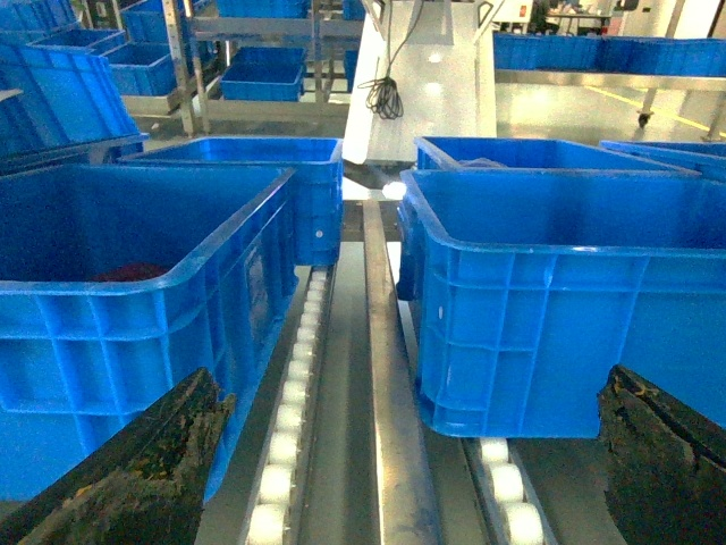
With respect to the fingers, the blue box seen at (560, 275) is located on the right.
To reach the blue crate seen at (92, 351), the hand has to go left.
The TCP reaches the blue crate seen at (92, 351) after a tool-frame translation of 6.1 inches to the left, 3.2 inches down and 4.5 inches forward.
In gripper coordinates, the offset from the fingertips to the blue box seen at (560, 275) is 4.5 inches to the right, 3.1 inches down and 7.3 inches forward.
